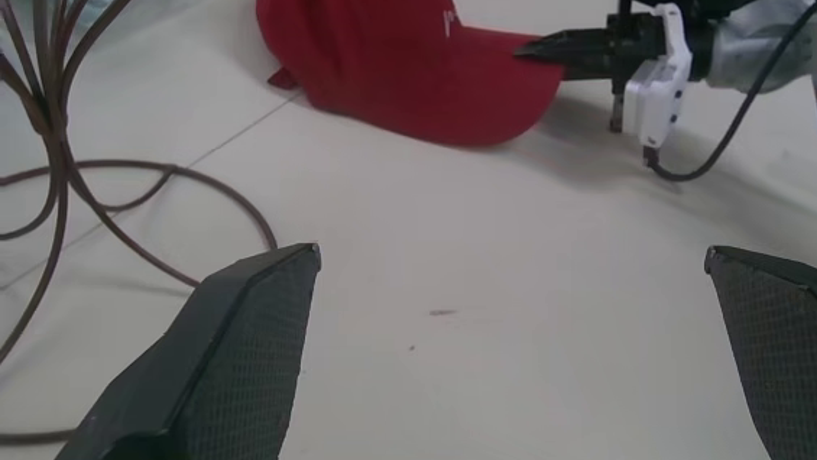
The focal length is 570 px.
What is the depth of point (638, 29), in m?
0.377
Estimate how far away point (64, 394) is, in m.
0.203
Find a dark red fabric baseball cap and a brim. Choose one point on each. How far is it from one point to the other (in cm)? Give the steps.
Dark red fabric baseball cap: pixel (362, 26), depth ≈ 38.7 cm
Brim: pixel (489, 96), depth ≈ 40.1 cm
Gap in the image plane ≈ 9.8 cm
Depth gap = 40.1 − 38.7 = 1.4 cm
Straight-line distance = √(gap in the image plane² + depth gap²) = √(9.8² + 1.4²) = 9.9 cm
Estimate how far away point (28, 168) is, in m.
0.276
